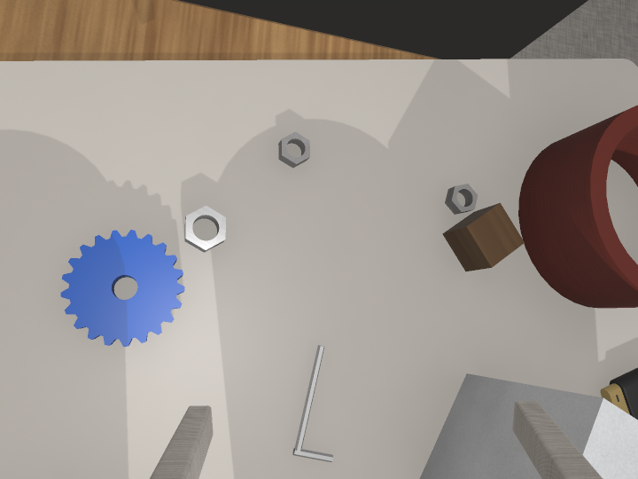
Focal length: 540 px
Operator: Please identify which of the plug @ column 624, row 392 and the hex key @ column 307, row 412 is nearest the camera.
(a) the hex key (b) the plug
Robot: a
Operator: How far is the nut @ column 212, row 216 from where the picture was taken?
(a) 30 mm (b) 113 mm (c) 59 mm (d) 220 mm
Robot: d
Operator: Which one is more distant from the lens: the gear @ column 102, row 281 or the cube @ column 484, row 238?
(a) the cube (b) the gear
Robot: a
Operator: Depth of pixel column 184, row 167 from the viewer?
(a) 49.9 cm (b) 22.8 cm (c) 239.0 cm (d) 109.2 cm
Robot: b
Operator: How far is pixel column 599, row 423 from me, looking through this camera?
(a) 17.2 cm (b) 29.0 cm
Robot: a
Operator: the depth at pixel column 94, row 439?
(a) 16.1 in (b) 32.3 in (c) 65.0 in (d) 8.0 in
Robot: d
